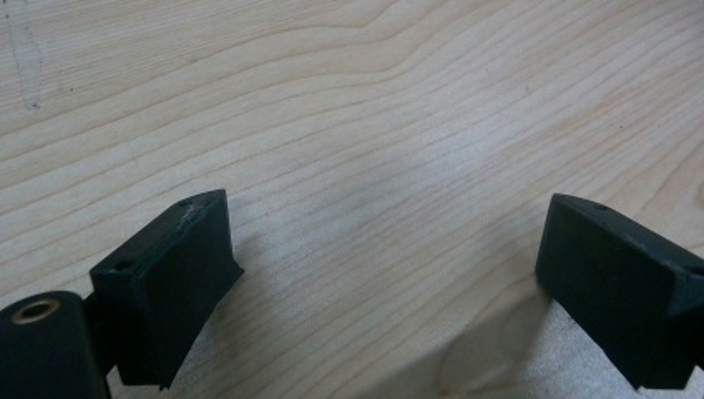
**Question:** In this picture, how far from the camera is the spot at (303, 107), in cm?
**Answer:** 12.4 centimetres

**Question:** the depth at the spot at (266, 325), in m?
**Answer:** 0.093 metres

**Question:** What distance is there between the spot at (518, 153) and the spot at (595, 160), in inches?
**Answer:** 1.0 inches

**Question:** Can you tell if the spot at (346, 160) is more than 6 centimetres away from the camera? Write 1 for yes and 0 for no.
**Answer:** 1

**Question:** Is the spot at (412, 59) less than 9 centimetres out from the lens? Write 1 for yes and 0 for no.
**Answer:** 0

